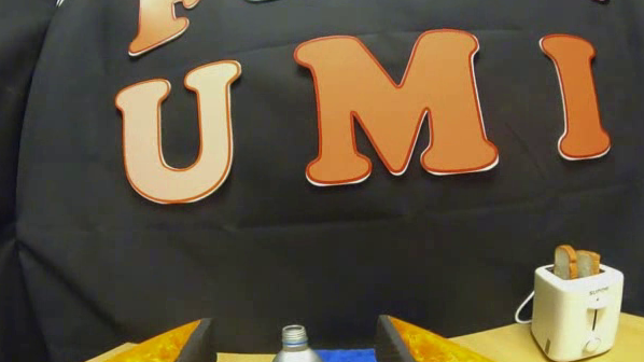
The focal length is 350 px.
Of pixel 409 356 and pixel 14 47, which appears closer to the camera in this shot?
pixel 409 356

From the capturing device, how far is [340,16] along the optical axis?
65.7 centimetres

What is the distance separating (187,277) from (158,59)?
21.91 inches

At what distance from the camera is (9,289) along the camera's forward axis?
21.20 inches

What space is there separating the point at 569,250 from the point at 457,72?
43.3 centimetres

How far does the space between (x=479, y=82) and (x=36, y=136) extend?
3.476ft

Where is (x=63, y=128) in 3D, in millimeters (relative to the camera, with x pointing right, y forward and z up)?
(-633, 664, 148)

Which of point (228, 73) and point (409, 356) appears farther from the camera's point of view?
point (228, 73)

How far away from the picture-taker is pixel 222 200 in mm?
635

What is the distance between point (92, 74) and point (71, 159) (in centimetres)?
25.3

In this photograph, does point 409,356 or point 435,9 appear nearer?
point 409,356

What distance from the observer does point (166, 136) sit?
65.7 centimetres

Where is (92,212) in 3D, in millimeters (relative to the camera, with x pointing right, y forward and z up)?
(-505, 636, -82)

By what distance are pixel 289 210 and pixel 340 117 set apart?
215mm

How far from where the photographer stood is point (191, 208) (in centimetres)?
63.9

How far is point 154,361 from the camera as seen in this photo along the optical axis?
99 mm

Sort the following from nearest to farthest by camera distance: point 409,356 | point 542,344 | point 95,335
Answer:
point 409,356
point 542,344
point 95,335

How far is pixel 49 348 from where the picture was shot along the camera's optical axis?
570mm

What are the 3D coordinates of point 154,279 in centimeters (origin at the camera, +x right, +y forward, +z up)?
(-34.1, 62.3, -23.3)

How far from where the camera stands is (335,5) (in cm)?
66.4

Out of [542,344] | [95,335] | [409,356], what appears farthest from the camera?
[95,335]

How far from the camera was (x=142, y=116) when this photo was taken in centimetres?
66.3

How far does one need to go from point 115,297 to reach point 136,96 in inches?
20.32
